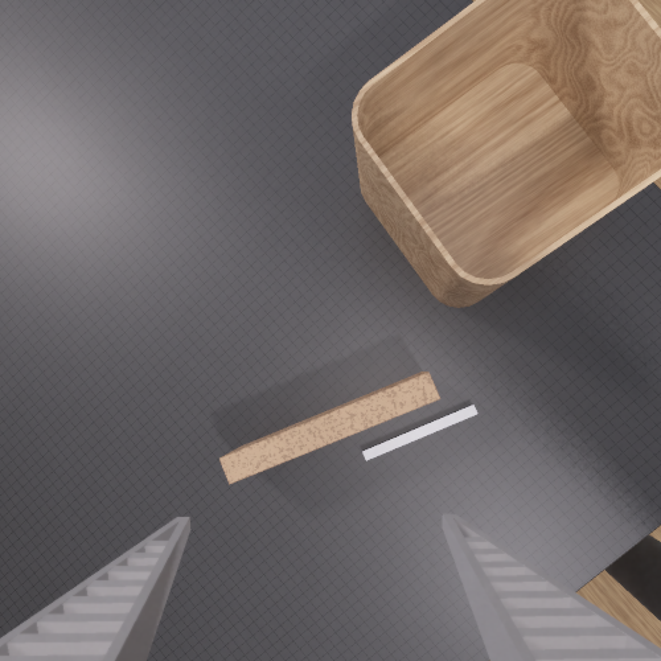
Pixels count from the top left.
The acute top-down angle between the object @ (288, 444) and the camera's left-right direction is 23 degrees.
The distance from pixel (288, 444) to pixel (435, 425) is 14.8cm.
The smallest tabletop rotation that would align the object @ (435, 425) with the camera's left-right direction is 24 degrees.
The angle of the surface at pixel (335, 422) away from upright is 90 degrees.
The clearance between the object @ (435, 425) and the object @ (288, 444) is 2.4cm.
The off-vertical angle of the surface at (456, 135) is 90 degrees.
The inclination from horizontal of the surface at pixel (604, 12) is 90 degrees.
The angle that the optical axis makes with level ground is 83 degrees.
